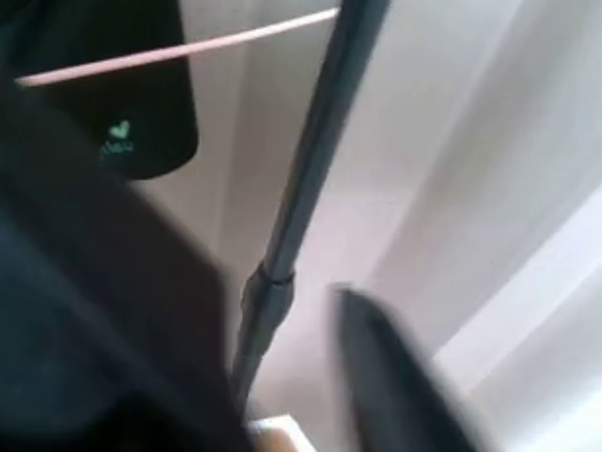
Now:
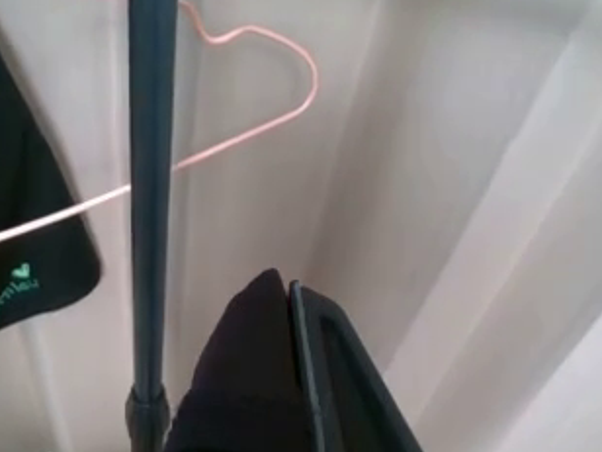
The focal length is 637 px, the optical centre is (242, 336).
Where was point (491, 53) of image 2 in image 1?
out of view
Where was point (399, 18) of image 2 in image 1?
out of view
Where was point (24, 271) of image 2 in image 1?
[122, 130]
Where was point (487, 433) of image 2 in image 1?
[590, 372]
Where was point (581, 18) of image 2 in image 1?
out of view
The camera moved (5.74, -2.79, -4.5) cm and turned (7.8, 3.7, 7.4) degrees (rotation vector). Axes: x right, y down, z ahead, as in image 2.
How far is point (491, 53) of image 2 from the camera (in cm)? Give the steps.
In image 1: out of view, so can't triangulate
Depth by eye ≈ 47.2 cm
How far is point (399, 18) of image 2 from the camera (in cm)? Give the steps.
In image 1: out of view, so can't triangulate
Depth by eye ≈ 48.9 cm
